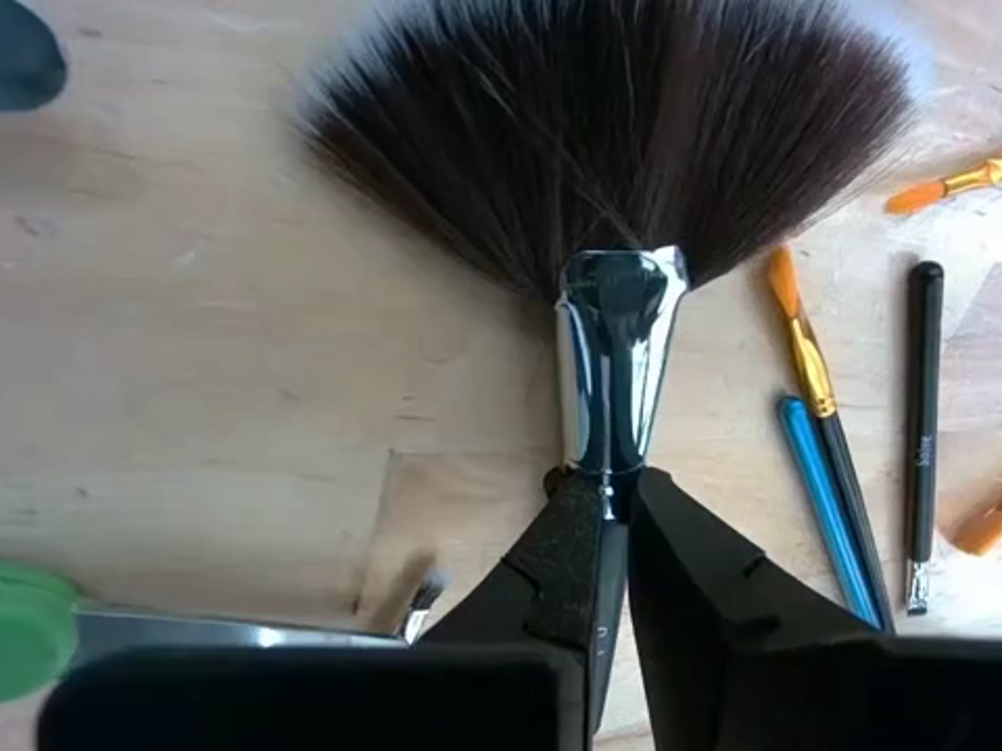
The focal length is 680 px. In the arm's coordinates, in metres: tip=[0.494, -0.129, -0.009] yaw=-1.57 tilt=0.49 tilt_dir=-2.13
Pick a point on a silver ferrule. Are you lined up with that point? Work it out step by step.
Silver ferrule: pixel (614, 366)
Where the gripper would land: (581, 468)
Offset right in the picture: about 0.001 m
Offset up in the picture: about 0.025 m
Picture right, in the arm's axes = (cos(yaw), sin(yaw)) = (cos(-1.57), sin(-1.57)) = (0.001, -1.000)
Picture up, in the arm's axes = (-sin(yaw), cos(yaw)) = (1.000, 0.001)
Move = offset right * picture right + offset up * picture up = 0.001 * (0.001, -1.000) + 0.025 * (1.000, 0.001) = (0.025, -0.001) m
Target = tip + move = (0.494, -0.129) + (0.025, -0.001) = (0.519, -0.130) m
Distance to move = sqrt(0.025^2 + (-0.001)^2) = 0.025 m
Lined up (within 0.02 m)? 0.025 >= 0.02, so no
